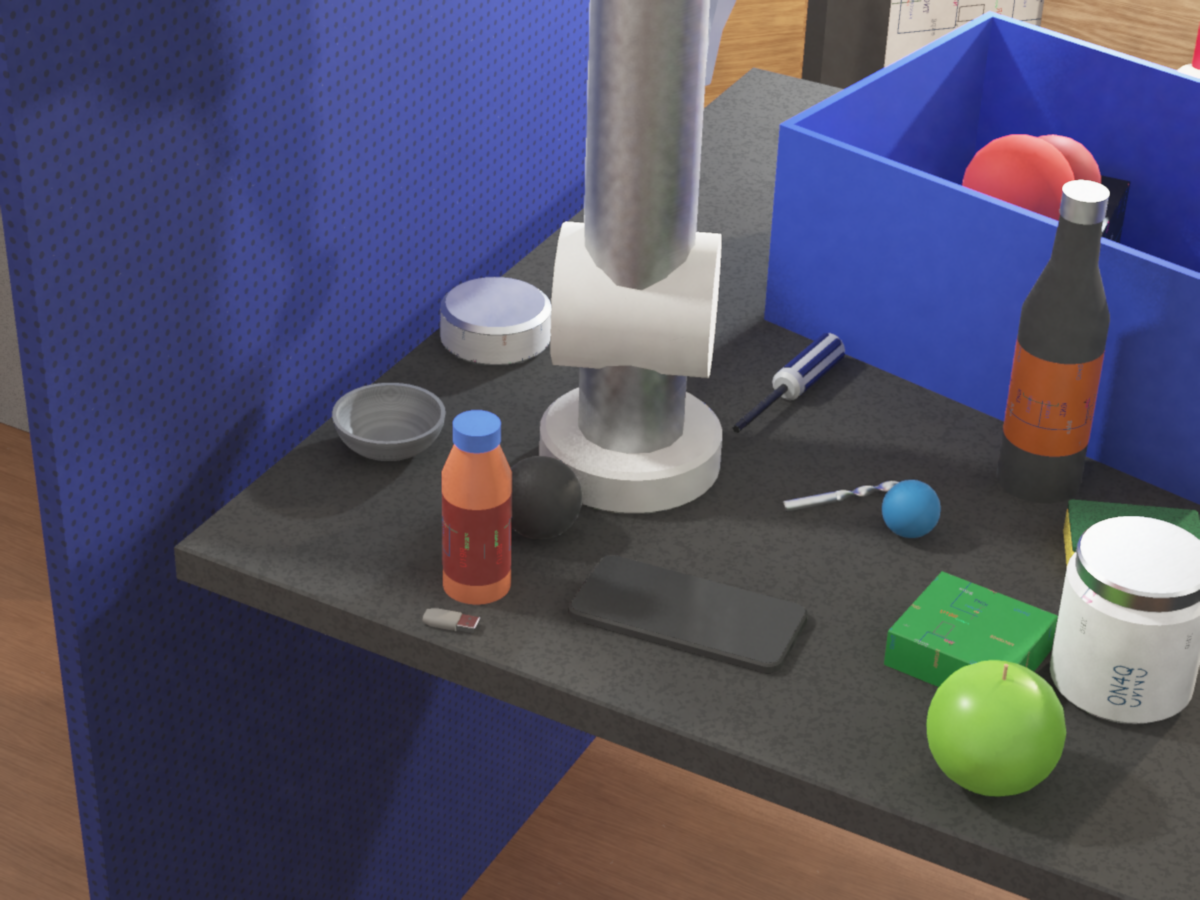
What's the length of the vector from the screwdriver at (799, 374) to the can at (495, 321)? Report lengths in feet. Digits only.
0.8

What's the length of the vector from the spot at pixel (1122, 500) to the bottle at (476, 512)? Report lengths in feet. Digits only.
1.6

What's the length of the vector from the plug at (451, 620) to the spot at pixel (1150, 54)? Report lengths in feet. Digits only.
9.9

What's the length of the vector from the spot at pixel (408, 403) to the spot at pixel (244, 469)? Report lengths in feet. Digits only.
0.6

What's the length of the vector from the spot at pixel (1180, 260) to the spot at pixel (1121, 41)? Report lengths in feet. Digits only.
7.9

